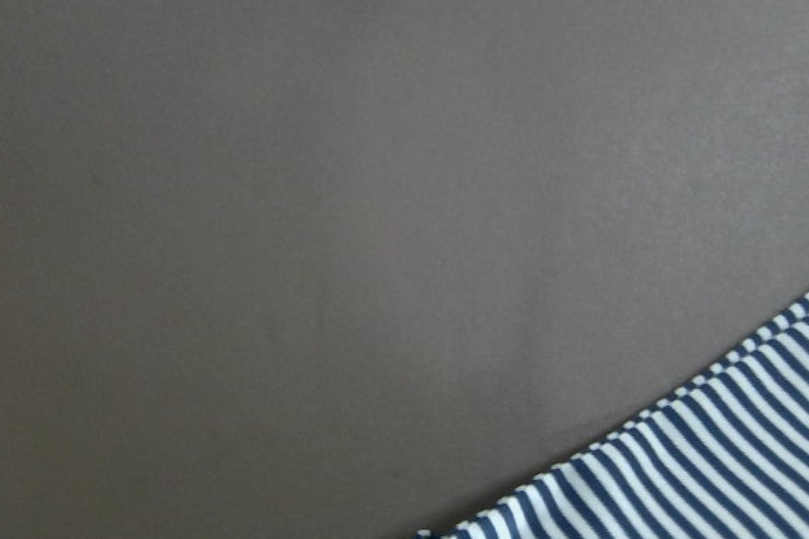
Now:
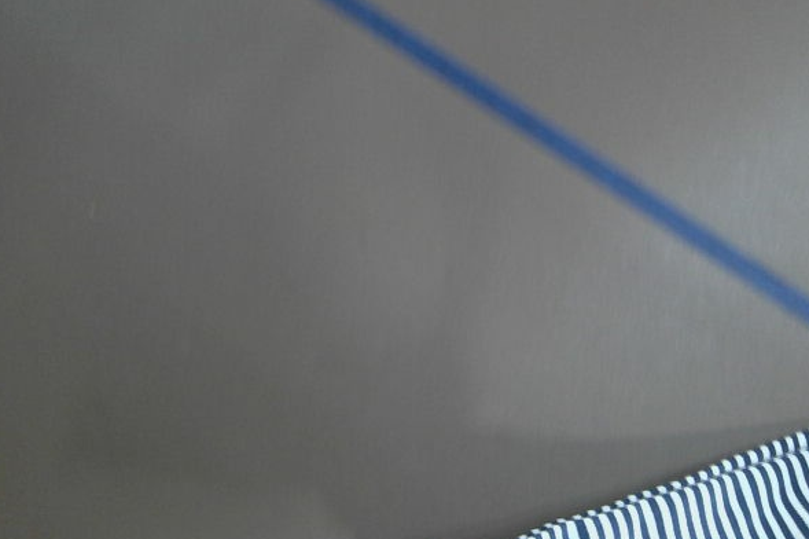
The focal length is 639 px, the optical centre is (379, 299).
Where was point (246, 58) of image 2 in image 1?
out of view
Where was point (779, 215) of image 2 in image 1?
out of view
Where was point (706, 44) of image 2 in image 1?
out of view
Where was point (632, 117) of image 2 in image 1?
out of view
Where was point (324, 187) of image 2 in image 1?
out of view
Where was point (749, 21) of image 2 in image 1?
out of view
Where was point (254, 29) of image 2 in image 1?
out of view
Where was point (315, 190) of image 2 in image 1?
out of view
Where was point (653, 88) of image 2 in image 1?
out of view
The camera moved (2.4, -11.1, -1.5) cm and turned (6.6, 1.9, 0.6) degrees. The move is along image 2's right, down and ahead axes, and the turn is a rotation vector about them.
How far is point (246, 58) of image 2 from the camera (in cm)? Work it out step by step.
In image 1: out of view, so can't triangulate
Estimated depth ≈ 24.4 cm
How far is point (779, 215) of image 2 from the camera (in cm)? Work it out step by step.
In image 1: out of view, so can't triangulate
Estimated depth ≈ 25.6 cm
